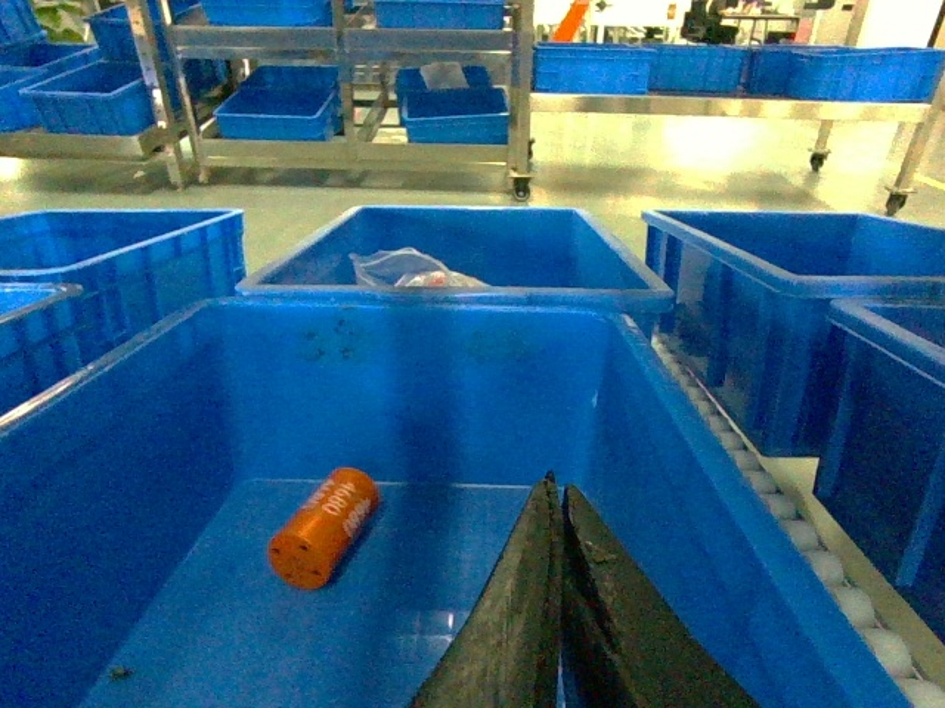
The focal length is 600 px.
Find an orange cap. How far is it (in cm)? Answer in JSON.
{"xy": [324, 527], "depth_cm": 39.6}
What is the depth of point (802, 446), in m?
0.530
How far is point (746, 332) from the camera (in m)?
0.580
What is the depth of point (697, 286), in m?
0.710
